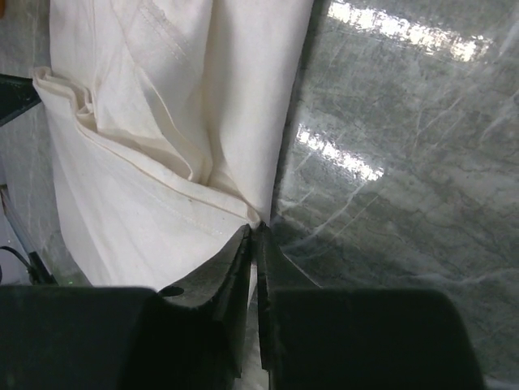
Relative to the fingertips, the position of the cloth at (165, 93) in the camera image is higher.
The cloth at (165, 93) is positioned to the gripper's left.
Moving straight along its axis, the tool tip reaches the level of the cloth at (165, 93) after 5 centimeters.
